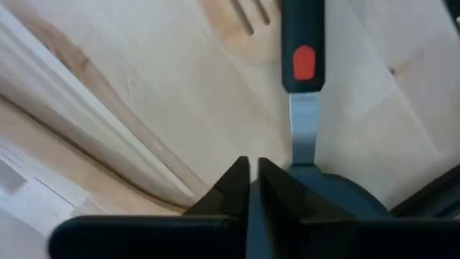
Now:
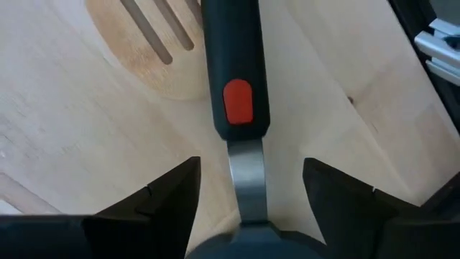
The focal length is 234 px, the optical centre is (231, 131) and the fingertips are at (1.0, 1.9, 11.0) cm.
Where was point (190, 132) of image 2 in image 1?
[260, 89]
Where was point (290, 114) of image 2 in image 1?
[340, 81]
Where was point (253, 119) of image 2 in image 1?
[313, 76]
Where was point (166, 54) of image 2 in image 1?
[249, 28]
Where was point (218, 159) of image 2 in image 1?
[278, 112]
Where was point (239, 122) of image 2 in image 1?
[302, 78]
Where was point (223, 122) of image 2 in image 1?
[289, 78]
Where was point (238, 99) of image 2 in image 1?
[304, 60]
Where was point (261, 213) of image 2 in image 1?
[310, 158]
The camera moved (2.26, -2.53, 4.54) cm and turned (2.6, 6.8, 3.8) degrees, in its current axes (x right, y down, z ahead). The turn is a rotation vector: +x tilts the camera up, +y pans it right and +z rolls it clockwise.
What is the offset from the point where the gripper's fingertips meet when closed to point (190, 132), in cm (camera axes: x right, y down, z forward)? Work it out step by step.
In image 1: (260, 89)
Lens distortion: small
With the camera's turn undone = (260, 89) rotated by (-2.6, -6.8, -3.8) degrees = (230, 99)
Disparity in x = 230 - 190 = 40 px
Pixels from centre = 230 - 231 = -1 px
Depth = (focal length * move right - pixels from centre * move ahead) / disparity = (234 * 2.26 - (-1) * 4.54) / 40 = (528.84 - (-4.54)) / 40 = 533.38 / 40 = 13.3 cm
Right of the camera = (x - centre x) * depth / focal length = (190 - 231) * 13.3 / 234 = -2.3 cm
Down from the camera = (y - centre y) * depth / focal length = (132 - 131) * 13.3 / 234 = 0.1 cm
From the fingertips = (right, down, depth) - fingertips = (-2.3, 0.1, 13.3) - (1.0, 1.9, 11.0) = (-3.3, -1.8, 2.3) cm
Would the fingertips close on that exact spot? no
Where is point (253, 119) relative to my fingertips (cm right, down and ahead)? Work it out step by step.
In image 1: (313, 76)
Lens distortion: small
With the camera's turn undone = (313, 76) rotated by (-2.6, -6.8, -3.8) degrees = (279, 85)
Disparity in y = 85 - 119 = -34 px
Pixels from centre = 85 - 131 = -46 px
Depth = (focal length * move down - pixels from centre * move ahead) / disparity = (234 * (-2.53) - (-46) * 4.54) / (-34) = (-592.02 - (-208.84)) / (-34) = -383.18 / (-34) = 11.3 cm
Right of the camera = (x - centre x) * depth / focal length = (253 - 231) * 11.3 / 234 = 1.1 cm
Down from the camera = (y - centre y) * depth / focal length = (119 - 131) * 11.3 / 234 = -0.6 cm
From the fingertips = (right, down, depth) - fingertips = (1.1, -0.6, 11.3) - (1.0, 1.9, 11.0) = (0.1, -2.5, 0.3) cm
Would the fingertips close on that exact spot? no
